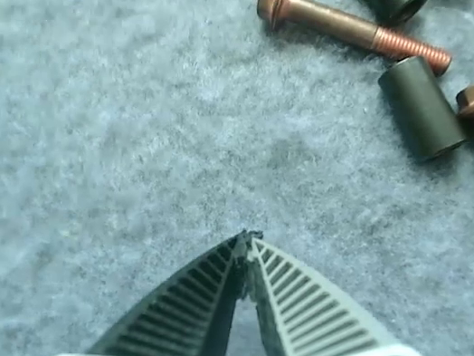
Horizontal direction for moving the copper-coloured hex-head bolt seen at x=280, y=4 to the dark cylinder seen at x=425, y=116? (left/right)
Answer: right
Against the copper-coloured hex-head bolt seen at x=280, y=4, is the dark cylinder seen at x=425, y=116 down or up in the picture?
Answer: down
